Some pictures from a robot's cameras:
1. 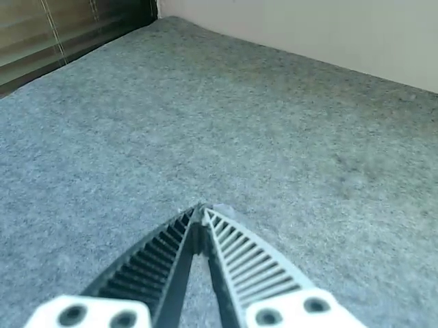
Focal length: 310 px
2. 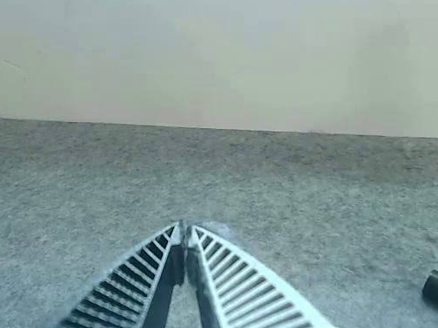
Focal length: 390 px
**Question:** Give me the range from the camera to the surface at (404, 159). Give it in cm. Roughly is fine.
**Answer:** 41 cm

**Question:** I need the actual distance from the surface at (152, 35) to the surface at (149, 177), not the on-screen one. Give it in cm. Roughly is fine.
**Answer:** 16 cm

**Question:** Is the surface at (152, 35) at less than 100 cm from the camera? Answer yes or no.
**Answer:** yes

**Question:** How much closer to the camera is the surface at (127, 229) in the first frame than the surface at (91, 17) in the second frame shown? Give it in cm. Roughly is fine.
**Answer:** 17 cm

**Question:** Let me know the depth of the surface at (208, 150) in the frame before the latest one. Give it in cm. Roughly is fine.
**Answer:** 33 cm

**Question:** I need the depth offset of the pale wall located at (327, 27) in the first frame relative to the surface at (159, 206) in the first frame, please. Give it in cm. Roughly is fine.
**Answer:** 14 cm

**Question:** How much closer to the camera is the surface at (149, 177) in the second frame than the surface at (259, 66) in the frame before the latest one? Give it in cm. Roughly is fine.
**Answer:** 6 cm

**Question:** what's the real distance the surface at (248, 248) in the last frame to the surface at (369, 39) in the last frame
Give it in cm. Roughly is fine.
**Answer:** 26 cm

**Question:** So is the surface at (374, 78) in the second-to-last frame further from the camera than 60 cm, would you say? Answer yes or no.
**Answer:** no

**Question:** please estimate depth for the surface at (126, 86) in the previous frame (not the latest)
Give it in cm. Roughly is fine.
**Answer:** 42 cm

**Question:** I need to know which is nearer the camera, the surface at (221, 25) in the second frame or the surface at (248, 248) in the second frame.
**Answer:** the surface at (248, 248) in the second frame

